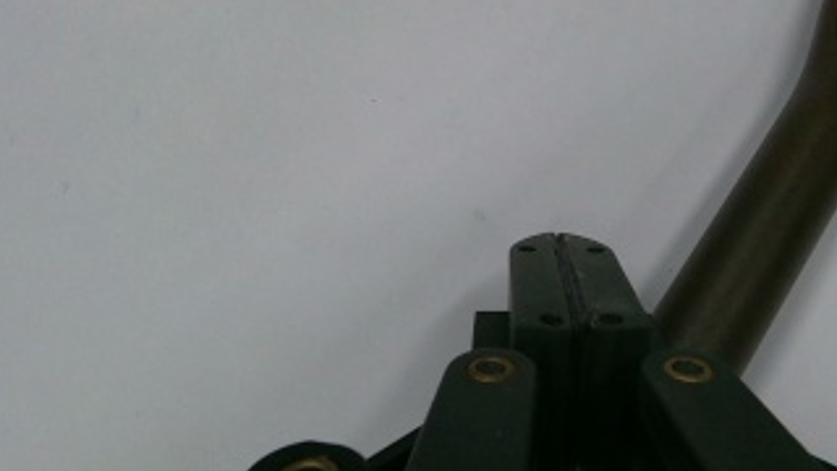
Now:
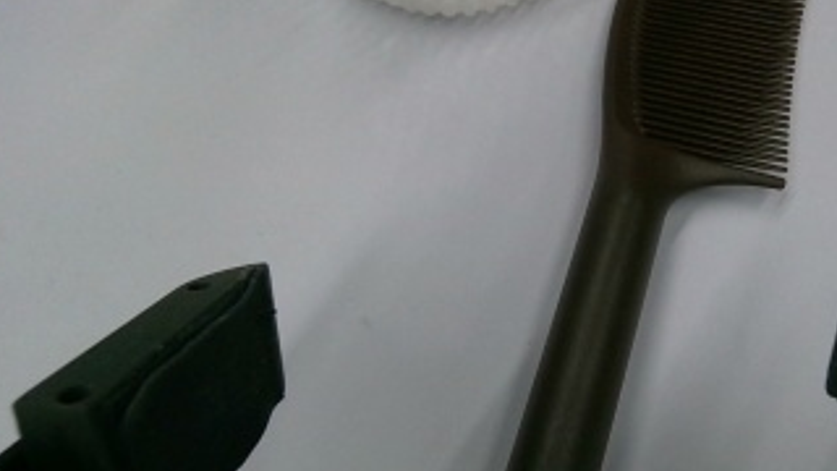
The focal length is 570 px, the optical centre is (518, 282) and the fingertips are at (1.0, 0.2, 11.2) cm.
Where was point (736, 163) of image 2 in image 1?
out of view
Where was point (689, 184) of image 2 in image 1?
out of view
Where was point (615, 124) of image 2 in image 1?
[832, 39]
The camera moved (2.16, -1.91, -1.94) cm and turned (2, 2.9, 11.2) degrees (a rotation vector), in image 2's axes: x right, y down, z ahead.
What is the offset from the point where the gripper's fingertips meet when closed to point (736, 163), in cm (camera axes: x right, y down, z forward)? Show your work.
Match in image 1: out of view, so can't triangulate
Estimated depth: about 13.9 cm
Right of the camera = (x - centre x) * depth / focal length = (736 - 518) * 13.9 / 570 = 5.3 cm
Down from the camera = (y - centre y) * depth / focal length = (163 - 282) * 13.9 / 570 = -2.9 cm
Offset = (right, down, depth) - fingertips = (5.3, -2.9, 13.9) - (1.0, 0.2, 11.2) = (4.3, -3.1, 2.7) cm
If I closed now, would that point be between the fingertips? no
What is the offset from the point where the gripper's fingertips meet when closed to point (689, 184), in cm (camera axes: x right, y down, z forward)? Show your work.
Match in image 1: out of view, so can't triangulate
Estimated depth: about 13.6 cm
Right of the camera = (x - centre x) * depth / focal length = (689 - 518) * 13.6 / 570 = 4.1 cm
Down from the camera = (y - centre y) * depth / focal length = (184 - 282) * 13.6 / 570 = -2.3 cm
Offset = (right, down, depth) - fingertips = (4.1, -2.3, 13.6) - (1.0, 0.2, 11.2) = (3.1, -2.5, 2.4) cm
If I closed now, would that point be between the fingertips? no
